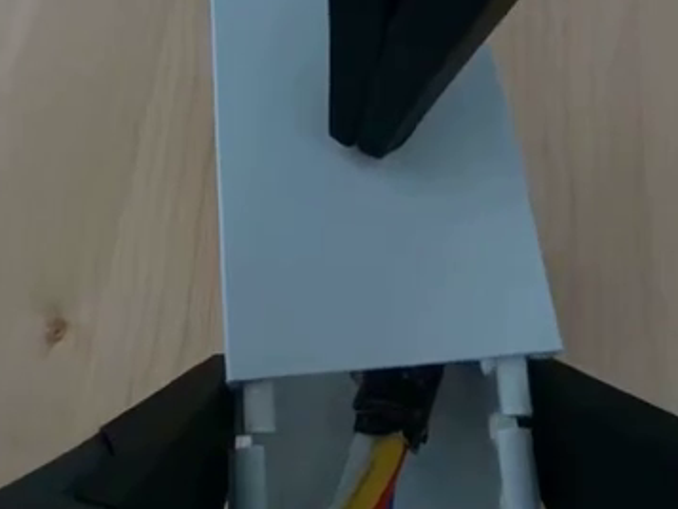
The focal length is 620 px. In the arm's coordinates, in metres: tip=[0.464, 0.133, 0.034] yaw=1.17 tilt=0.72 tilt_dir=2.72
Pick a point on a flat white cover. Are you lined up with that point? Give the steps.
Flat white cover: at (373, 230)
Going straight down, the gripper lands at: (386, 378)
Gap right in the picture ≈ -0.003 m
Gap up in the picture ≈ 0.018 m
Picture right, in the arm's axes = (cos(yaw), sin(yaw)) = (cos(1.17), sin(1.17)) = (0.390, 0.921)
Picture up, in the arm's axes = (-sin(yaw), cos(yaw)) = (-0.921, 0.390)
Move = gap right * picture right + gap up * picture up = -0.003 * (0.390, 0.921) + 0.018 * (-0.921, 0.390) = (-0.018, 0.004) m
Goal = tip + move = (0.464, 0.133) + (-0.018, 0.004) = (0.446, 0.137) m
Distance to move = sqrt((-0.018)^2 + 0.004^2) = 0.018 m
Lined up (within 0.02 m)? 0.018 < 0.02, so yes
